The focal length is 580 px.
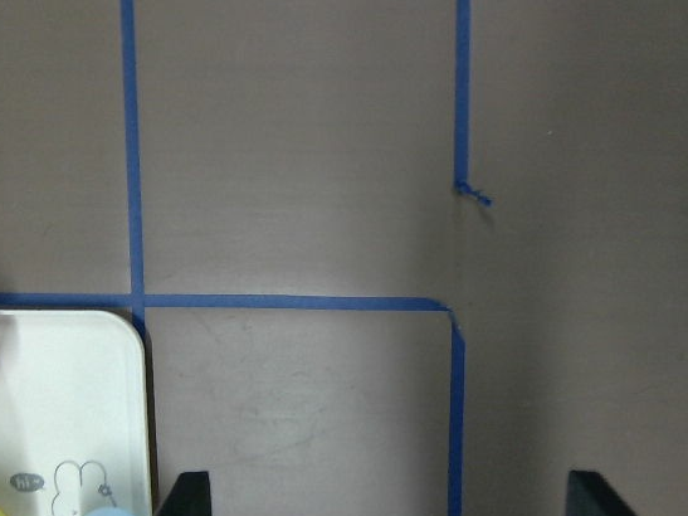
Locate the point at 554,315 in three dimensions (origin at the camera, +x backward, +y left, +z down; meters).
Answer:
(-0.421, -0.152, 0.042)

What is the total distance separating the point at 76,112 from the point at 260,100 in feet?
0.45

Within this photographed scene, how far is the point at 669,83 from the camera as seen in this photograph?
1.326 feet

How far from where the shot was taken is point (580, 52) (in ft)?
1.33

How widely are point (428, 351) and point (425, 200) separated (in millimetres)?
111

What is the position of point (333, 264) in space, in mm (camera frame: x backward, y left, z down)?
(-430, 7, 5)

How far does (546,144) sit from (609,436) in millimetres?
218

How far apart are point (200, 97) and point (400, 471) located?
1.032ft

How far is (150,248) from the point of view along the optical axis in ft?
1.44

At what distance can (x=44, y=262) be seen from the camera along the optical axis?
0.45m

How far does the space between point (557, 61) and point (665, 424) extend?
273 mm

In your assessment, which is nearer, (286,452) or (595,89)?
(595,89)

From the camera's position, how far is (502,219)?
1.374 ft

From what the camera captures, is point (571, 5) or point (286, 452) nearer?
point (571, 5)

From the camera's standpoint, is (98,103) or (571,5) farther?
(98,103)

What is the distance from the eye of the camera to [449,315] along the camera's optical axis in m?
0.43

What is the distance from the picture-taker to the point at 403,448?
0.44 metres

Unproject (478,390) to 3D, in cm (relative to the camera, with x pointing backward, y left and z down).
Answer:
(-42.9, -10.0, 9.8)

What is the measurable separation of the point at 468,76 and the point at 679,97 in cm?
14.6

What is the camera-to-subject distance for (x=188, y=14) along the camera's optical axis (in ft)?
1.39

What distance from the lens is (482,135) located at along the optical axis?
1.363 ft
